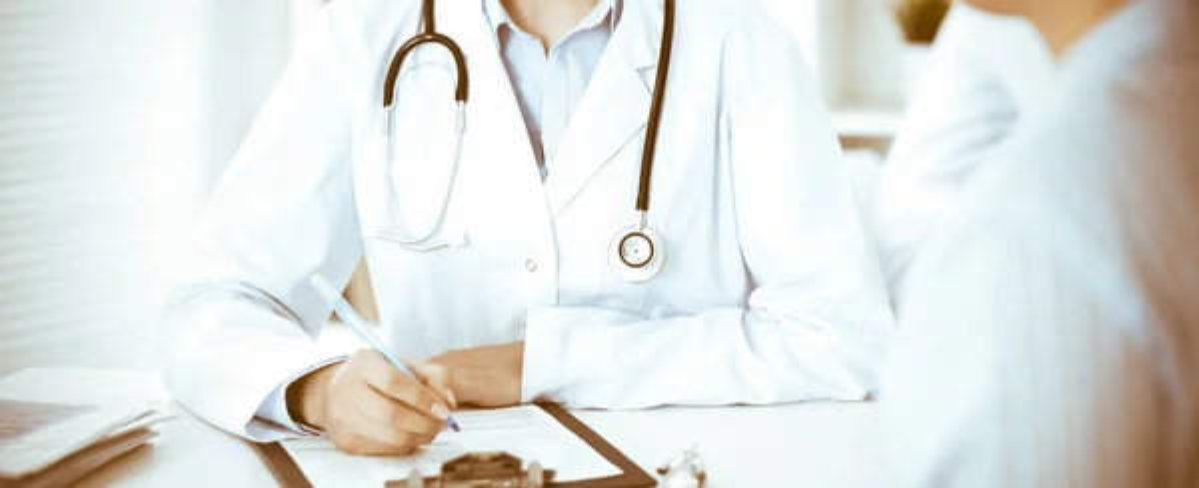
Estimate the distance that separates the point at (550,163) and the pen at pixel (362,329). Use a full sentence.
A straight line from the point at (550,163) to the pen at pixel (362,329) would be 0.30m long.
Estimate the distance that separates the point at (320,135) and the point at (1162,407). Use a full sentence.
A straight line from the point at (320,135) to the point at (1162,407) would be 0.81m long.
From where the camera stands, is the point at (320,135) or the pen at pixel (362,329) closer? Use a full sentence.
Between the point at (320,135) and the pen at pixel (362,329), the one closer to the camera is the pen at pixel (362,329).
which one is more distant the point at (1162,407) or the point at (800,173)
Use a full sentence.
Between the point at (1162,407) and the point at (800,173), the greater distance from the camera belongs to the point at (800,173).
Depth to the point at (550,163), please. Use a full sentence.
The z-distance from the camera to the point at (550,163) is 1.46m.
